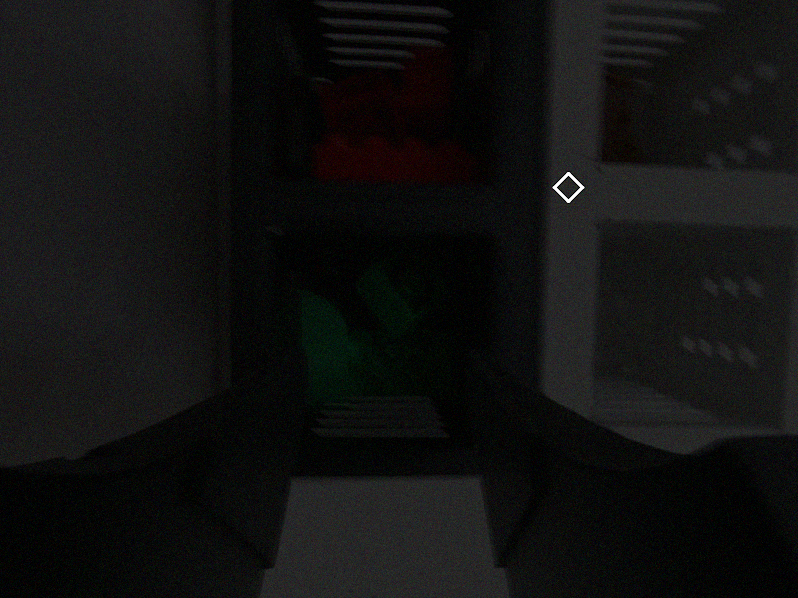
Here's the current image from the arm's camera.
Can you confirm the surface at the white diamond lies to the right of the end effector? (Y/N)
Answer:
Y
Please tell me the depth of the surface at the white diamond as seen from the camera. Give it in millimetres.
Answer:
167 millimeters
